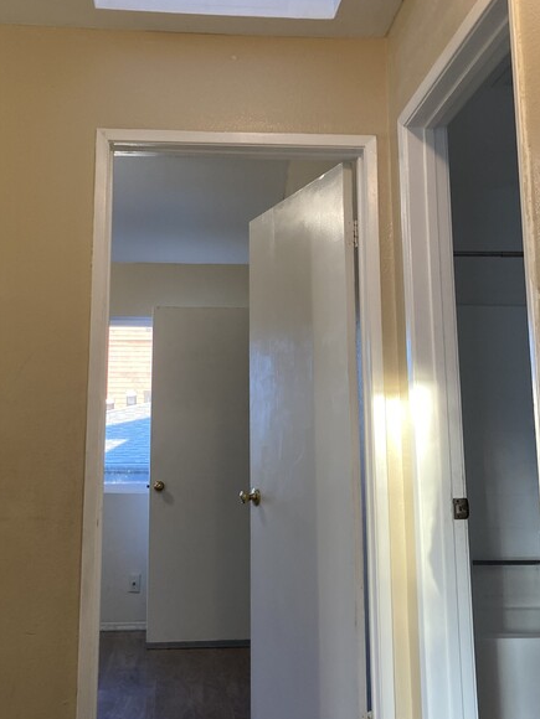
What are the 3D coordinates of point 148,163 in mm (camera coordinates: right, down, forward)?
(-601, -971, 3479)

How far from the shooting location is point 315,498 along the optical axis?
8.00ft

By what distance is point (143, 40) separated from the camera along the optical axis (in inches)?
86.4

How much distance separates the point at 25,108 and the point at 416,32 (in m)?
1.18

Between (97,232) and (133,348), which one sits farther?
(133,348)

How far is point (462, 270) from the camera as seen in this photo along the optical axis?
325cm

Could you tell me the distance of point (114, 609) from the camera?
4.33 metres

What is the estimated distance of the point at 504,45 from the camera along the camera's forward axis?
5.29 ft

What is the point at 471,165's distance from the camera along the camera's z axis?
3083mm

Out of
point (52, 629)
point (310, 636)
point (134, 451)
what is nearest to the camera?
point (52, 629)

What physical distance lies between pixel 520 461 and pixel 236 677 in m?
1.65

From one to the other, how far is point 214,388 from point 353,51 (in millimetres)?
2296

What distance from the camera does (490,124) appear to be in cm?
283

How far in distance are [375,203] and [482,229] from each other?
1.18 metres

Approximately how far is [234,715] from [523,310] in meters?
2.15

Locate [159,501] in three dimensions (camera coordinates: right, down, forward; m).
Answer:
(-0.61, 0.78, 4.04)

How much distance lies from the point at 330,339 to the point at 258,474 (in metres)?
0.70

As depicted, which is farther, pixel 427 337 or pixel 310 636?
pixel 310 636

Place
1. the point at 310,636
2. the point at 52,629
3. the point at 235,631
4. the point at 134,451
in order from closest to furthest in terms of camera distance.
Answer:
the point at 52,629 < the point at 310,636 < the point at 235,631 < the point at 134,451

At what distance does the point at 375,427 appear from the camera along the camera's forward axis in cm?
219

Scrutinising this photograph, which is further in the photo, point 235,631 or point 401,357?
point 235,631

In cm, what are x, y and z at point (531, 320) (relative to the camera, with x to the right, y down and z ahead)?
(48, -7, 136)

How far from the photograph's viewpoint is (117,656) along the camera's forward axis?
3805 mm
